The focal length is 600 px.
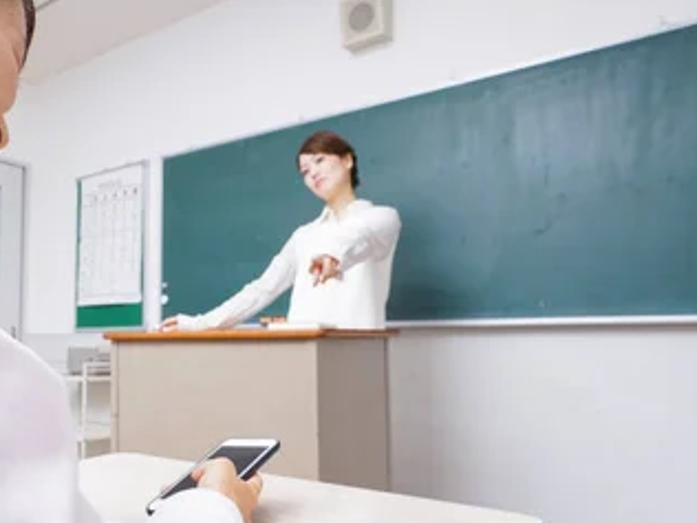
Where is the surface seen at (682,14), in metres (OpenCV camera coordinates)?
(0.94, -0.71, 2.01)

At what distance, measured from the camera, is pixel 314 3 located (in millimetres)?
2662

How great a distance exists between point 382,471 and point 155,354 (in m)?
0.79

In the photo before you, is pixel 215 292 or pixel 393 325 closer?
pixel 393 325

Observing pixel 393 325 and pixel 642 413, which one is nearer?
pixel 642 413

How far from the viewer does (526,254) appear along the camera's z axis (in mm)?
2086

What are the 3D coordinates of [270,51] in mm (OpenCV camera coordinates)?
(-372, -934, 2744)

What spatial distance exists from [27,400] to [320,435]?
1325mm

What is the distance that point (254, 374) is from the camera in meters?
1.60

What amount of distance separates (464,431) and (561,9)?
4.70ft

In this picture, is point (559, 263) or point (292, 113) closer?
point (559, 263)

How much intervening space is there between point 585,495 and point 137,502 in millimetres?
1633

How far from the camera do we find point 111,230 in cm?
311

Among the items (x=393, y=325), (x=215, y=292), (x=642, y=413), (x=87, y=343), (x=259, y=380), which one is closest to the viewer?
(x=259, y=380)

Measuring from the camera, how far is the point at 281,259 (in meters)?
2.19

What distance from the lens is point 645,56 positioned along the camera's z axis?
2.02 m

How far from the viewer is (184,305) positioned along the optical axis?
279 cm

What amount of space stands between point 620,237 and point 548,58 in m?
0.63

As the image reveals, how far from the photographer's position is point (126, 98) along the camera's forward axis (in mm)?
3171

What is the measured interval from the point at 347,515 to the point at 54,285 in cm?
317

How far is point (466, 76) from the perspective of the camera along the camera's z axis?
2263 millimetres

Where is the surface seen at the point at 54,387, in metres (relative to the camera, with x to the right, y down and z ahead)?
(-0.14, 0.06, 0.26)

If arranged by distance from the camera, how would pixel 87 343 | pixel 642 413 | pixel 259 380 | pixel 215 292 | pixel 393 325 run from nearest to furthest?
pixel 259 380 < pixel 642 413 < pixel 393 325 < pixel 215 292 < pixel 87 343
